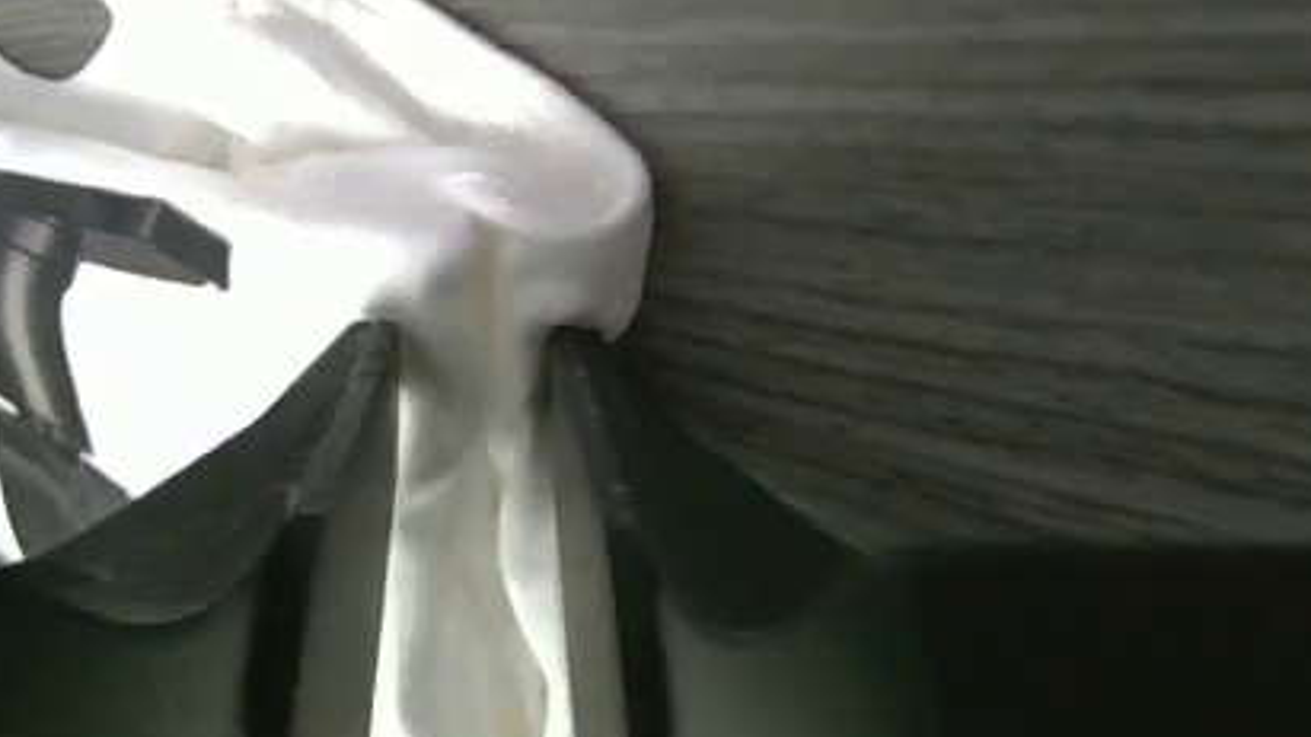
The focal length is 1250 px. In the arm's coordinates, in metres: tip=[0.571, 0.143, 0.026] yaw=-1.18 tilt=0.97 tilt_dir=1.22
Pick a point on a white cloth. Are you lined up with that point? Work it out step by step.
White cloth: at (393, 167)
Where the gripper would land if lowered vertically: (469, 347)
Error right in the picture: about -0.012 m
Error up in the picture: about 0.020 m
Picture right, in the arm's axes = (cos(yaw), sin(yaw)) = (cos(-1.18), sin(-1.18)) = (0.381, -0.925)
Picture up, in the arm's axes = (-sin(yaw), cos(yaw)) = (0.925, 0.381)
Move = error right * picture right + error up * picture up = -0.012 * (0.381, -0.925) + 0.020 * (0.925, 0.381) = (0.014, 0.019) m
New position = tip + move = (0.571, 0.143) + (0.014, 0.019) = (0.585, 0.162) m
Length of the move = sqrt(0.014^2 + 0.019^2) = 0.024 m
Lined up (within 0.02 m)? 0.024 >= 0.02, so no
